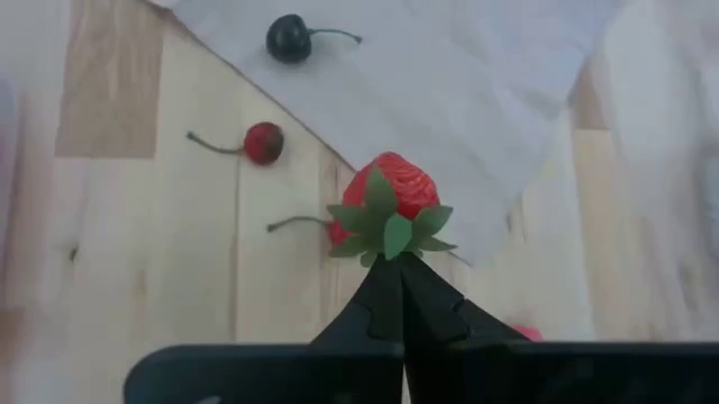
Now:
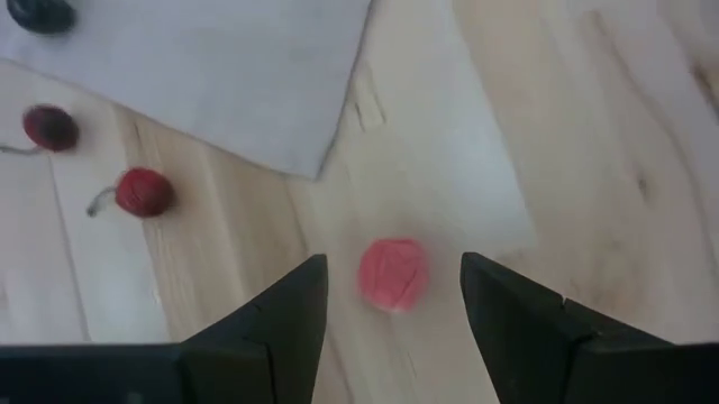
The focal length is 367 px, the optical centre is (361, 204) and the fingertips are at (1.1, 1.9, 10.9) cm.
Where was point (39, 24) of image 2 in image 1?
[285, 54]
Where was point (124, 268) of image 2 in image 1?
[291, 294]
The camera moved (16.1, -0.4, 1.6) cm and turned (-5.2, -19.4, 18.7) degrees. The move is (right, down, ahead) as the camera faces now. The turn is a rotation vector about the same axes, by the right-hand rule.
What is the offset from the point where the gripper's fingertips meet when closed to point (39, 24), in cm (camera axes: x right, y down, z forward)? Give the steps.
In image 1: (285, 54)
Lens distortion: small
Without the rotation = (285, 54) rotated by (5.2, 19.4, -18.7) degrees = (358, 33)
Parallax in x = 358 − 39 = 319 px
Pixels from centre = 358 − 361 = -3 px
Depth = (focal length × move right − pixels from centre × move ahead) / parallax = (367 × 16.1 − (-3) × 1.6) / 319 = (5908.7 − (-4.8)) / 319 = 5913.5 / 319 = 18.5 cm
Right of the camera ≈ -16.4 cm
Down from the camera ≈ -9.2 cm
Offset = (right, down, depth) − fingertips = (-16.4, -9.2, 18.5) − (1.1, 1.9, 10.9) = (-17.5, -11.1, 7.6) cm
Between the fingers? no
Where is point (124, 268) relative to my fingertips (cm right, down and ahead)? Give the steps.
In image 1: (291, 294)
Lens distortion: small
Without the rotation = (291, 294) rotated by (5.2, 19.4, -18.7) degrees = (441, 257)
Parallax in x = 441 − 124 = 317 px
Pixels from centre = 441 − 361 = 80 px
Depth = (focal length × move right − pixels from centre × move ahead) / parallax = (367 × 16.1 − 80 × 1.6) / 317 = (5908.7 − 128) / 317 = 5780.7 / 317 = 18.2 cm
Right of the camera = (x − centre x) × depth / focal length = (124 − 361) × 18.2 / 367 = -11.8 cm
Down from the camera = (y − centre y) × depth / focal length = (268 − 204) × 18.2 / 367 = 3.2 cm
Offset = (right, down, depth) − fingertips = (-11.8, 3.2, 18.2) − (1.1, 1.9, 10.9) = (-12.9, 1.3, 7.3) cm
Between the fingers? no
